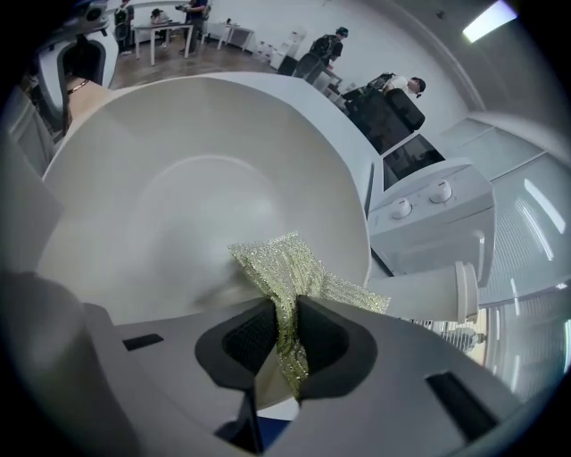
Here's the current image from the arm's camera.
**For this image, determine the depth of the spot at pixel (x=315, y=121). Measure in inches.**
Looks like 14.5 in.

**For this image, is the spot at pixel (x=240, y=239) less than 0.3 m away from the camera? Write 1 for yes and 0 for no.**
1

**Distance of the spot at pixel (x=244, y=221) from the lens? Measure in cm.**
17.0 cm from the camera.

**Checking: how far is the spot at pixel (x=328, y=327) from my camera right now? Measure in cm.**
Approximately 6.5 cm.

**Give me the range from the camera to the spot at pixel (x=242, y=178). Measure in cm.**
Around 18.3 cm.

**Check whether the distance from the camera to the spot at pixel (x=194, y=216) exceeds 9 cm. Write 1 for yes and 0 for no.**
1

